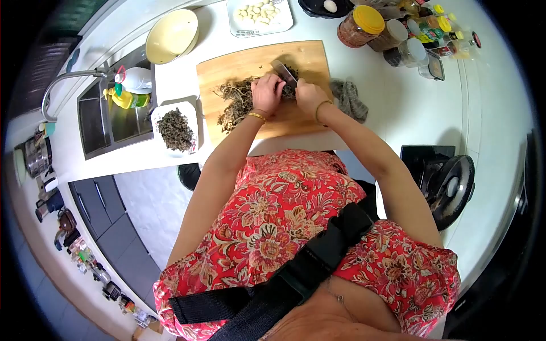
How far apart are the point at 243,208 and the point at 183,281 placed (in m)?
0.110

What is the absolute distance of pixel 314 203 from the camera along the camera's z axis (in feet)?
0.633

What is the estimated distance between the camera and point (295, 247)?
15.9 centimetres

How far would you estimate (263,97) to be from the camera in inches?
16.62

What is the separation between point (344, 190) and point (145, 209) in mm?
2221

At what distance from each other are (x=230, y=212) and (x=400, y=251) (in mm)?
190

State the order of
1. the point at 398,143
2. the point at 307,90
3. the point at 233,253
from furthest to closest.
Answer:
the point at 398,143 > the point at 307,90 > the point at 233,253

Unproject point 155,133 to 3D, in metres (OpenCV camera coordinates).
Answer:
(-0.443, -0.147, 0.553)

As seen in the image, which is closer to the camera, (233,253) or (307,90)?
(233,253)

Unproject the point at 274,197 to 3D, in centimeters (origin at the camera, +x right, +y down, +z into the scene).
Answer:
(0.3, 2.8, 19.7)

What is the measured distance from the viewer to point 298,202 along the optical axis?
0.196 m

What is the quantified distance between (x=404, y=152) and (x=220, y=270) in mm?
718

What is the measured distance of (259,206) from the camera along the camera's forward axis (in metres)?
0.190

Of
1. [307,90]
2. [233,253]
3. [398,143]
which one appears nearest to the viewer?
[233,253]

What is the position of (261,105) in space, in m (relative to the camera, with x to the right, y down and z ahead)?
(-0.025, -0.172, 0.431)

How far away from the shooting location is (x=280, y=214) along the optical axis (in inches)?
7.19

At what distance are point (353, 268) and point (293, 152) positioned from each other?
0.327m

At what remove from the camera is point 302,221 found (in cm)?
17.8

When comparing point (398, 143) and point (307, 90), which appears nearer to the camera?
point (307, 90)

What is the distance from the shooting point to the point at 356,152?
12.31 inches

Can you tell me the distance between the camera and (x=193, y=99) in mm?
502

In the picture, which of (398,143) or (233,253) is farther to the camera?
(398,143)

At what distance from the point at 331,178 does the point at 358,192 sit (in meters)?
0.040
